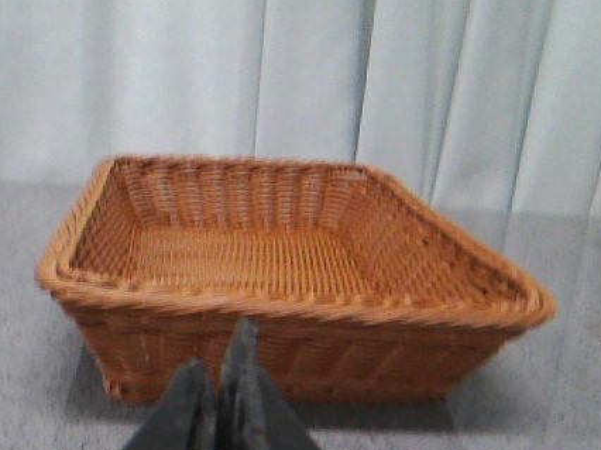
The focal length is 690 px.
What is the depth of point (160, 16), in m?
0.730
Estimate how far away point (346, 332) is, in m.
0.303
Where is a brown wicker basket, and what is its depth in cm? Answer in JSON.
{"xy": [296, 305], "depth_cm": 29.4}
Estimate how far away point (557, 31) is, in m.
0.754
